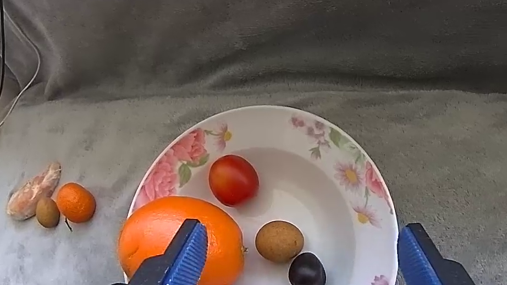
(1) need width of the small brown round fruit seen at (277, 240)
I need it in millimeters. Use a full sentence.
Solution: Width-wise, the small brown round fruit seen at (277, 240) comes in at 26 mm.
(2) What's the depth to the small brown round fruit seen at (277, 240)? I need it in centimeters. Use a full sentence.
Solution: From the viewpoint of this photo, the small brown round fruit seen at (277, 240) is 18.9 cm away.
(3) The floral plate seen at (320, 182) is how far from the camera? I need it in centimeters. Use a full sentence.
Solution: The camera sees the floral plate seen at (320, 182) at a depth of 20.6 cm.
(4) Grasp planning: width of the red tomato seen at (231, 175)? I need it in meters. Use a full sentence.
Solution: Side to side, the width of the red tomato seen at (231, 175) is about 0.031 m.
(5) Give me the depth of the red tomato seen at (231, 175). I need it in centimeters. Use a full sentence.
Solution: From where the picture was taken, the red tomato seen at (231, 175) is about 20.7 cm away.
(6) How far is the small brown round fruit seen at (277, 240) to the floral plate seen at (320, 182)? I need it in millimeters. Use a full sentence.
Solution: The segment joining the small brown round fruit seen at (277, 240) and the floral plate seen at (320, 182) has a length of 44 mm.
